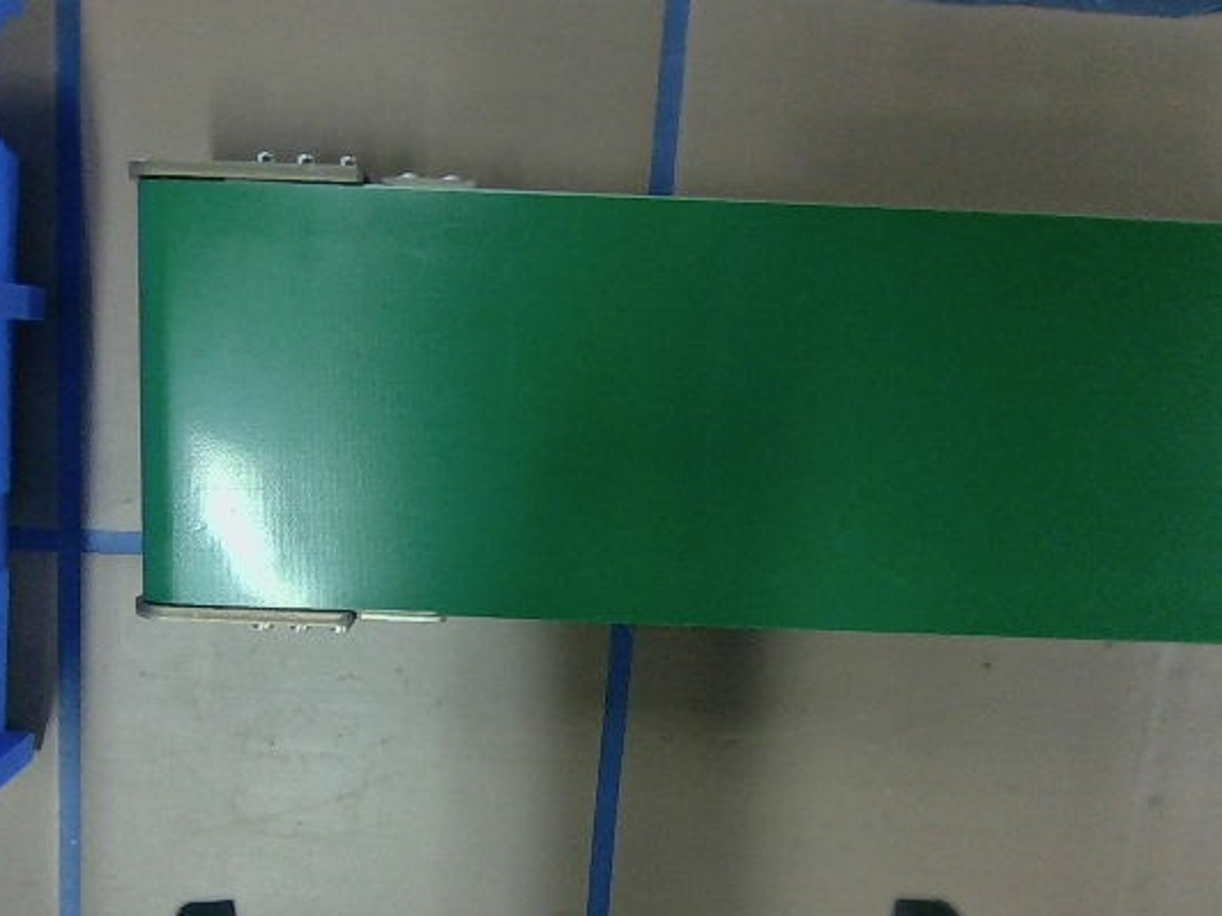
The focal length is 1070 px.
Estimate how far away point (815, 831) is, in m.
0.480
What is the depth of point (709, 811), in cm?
47.8
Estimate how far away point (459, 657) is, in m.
0.466
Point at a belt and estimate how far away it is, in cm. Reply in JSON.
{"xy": [670, 394], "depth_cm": 37.7}
